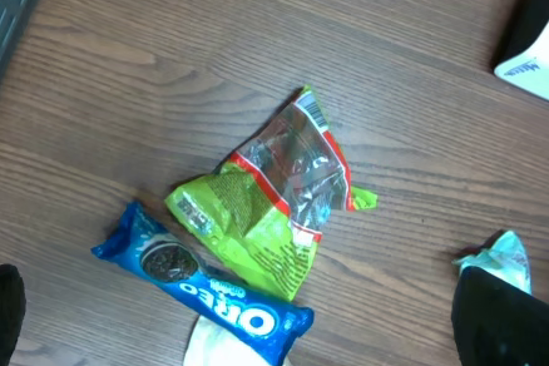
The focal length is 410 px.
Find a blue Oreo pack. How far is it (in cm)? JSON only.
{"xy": [143, 248], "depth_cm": 34.1}
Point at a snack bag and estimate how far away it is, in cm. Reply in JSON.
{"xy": [253, 207], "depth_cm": 34.6}
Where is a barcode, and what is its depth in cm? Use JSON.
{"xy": [307, 104], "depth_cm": 35.4}
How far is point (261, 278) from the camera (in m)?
0.367
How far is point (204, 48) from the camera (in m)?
0.383
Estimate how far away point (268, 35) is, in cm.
38.8
